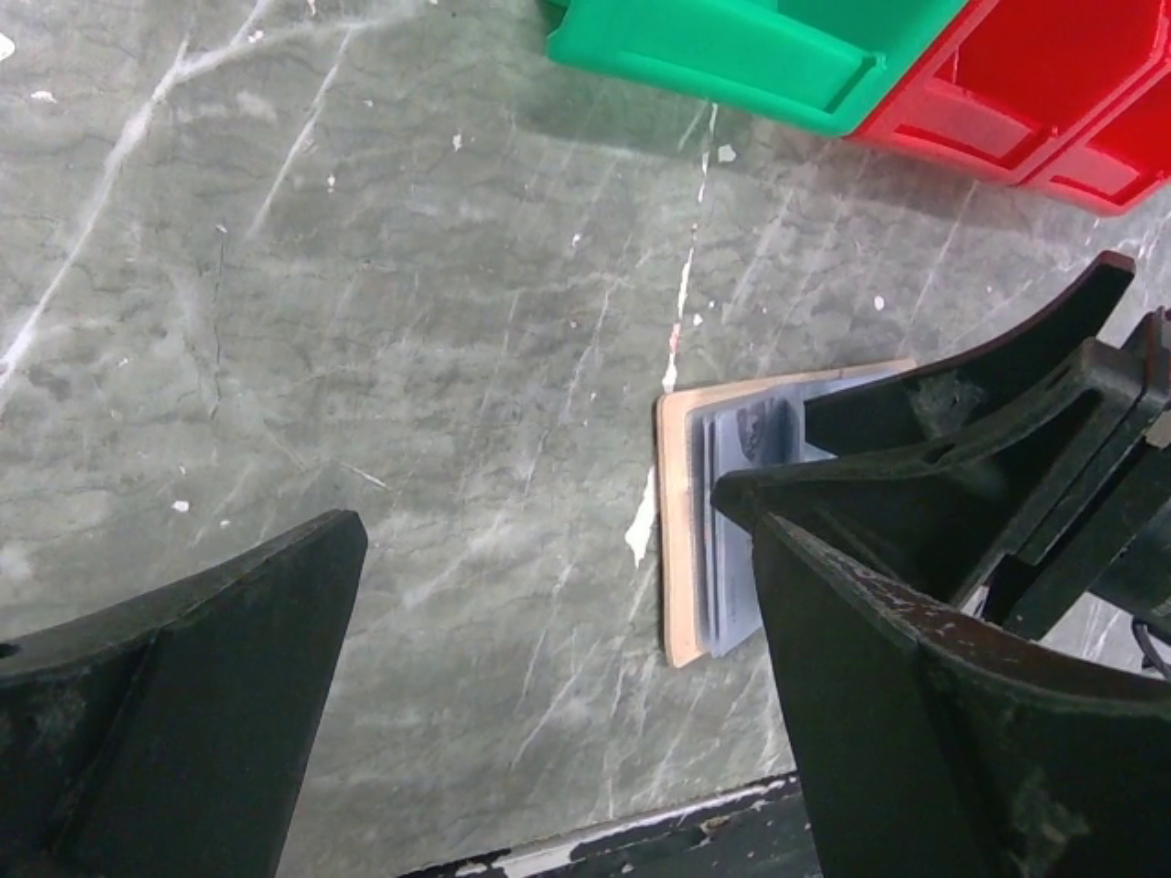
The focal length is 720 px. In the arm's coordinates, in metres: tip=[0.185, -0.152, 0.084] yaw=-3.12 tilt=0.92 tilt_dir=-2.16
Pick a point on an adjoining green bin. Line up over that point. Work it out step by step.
Adjoining green bin: at (811, 64)
Where the gripper would land: (433, 473)
Gap right in the image ≈ 0.106 m
Gap up in the image ≈ 0.122 m
Image right, in the arm's axes = (cos(yaw), sin(yaw)) = (cos(-3.12), sin(-3.12)) = (-1.000, -0.022)
Image up, in the arm's axes = (-sin(yaw), cos(yaw)) = (0.022, -1.000)
Move = gap right × image right + gap up × image up = 0.106 × (-1.000, -0.022) + 0.122 × (0.022, -1.000) = (-0.103, -0.124) m
Target = tip + move = (0.185, -0.152) + (-0.103, -0.124) = (0.082, -0.276) m
Length of the move = √((-0.103)² + (-0.124)²) = 0.161 m
Lined up before the move (within 0.02 m)? 0.161 ≥ 0.02, so no
